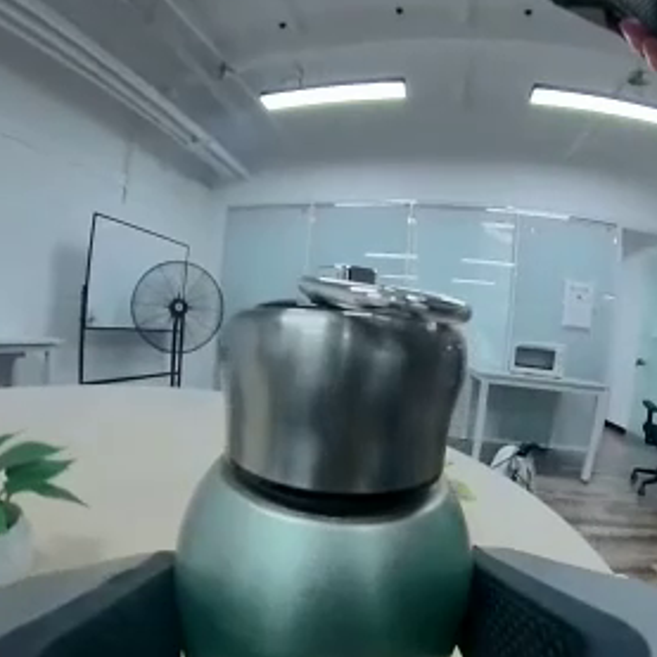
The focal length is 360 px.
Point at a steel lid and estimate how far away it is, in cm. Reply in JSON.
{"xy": [342, 397], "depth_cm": 8.8}
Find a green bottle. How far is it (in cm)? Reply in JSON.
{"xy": [328, 624], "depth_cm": 8.6}
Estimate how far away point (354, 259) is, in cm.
358.5
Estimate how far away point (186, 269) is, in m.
2.936
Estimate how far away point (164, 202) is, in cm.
324.4
